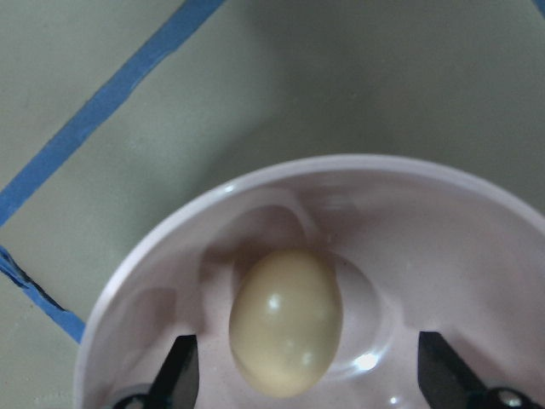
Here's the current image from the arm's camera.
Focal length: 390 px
**Question:** Looking down from my wrist, is the bowl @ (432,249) off to my left?
**Answer:** no

**Question:** how far up or down should you move the gripper, in its own frame, to line up on the egg? No need to be exact.
**Answer:** Estimate: 2 cm up.

**Question:** Please report the up or down distance, in the wrist camera image, between the gripper's pointing line and the bowl. No need to be exact.
**Answer:** 4 cm up.

